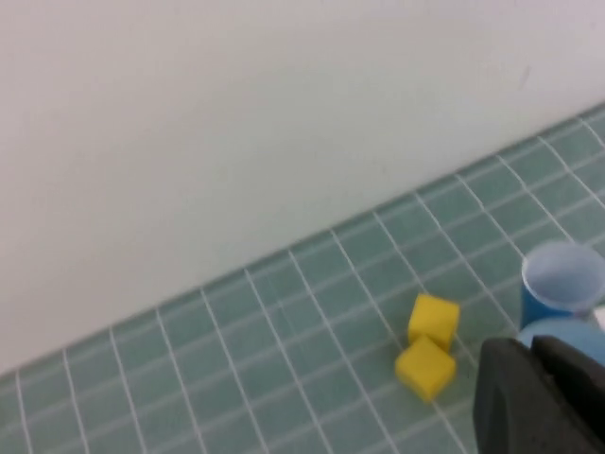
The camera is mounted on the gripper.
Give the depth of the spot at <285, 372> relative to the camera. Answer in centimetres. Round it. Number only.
52
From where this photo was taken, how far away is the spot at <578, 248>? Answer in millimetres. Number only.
404
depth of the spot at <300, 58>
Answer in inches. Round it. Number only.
16
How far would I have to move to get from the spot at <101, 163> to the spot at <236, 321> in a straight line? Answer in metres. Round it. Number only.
0.21
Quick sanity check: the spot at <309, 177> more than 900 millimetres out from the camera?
No
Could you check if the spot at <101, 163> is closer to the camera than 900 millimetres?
Yes
